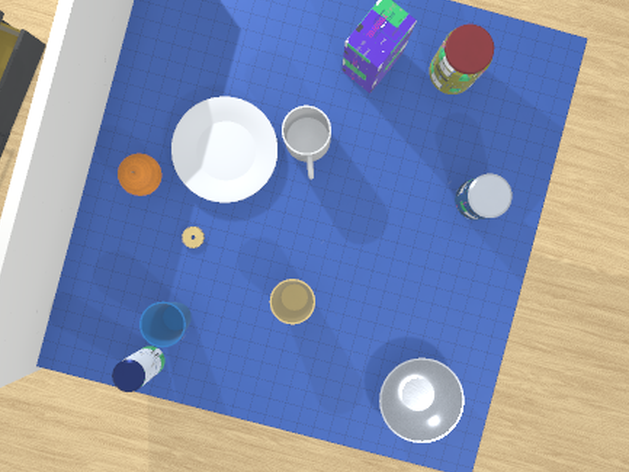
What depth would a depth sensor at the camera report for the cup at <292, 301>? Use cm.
113.5cm
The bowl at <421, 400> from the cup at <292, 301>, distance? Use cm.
29.7cm
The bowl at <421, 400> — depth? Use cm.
113.2cm
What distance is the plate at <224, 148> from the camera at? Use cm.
113.8cm
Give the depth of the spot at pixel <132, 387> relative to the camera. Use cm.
100.8cm
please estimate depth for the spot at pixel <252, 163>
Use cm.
113.7cm
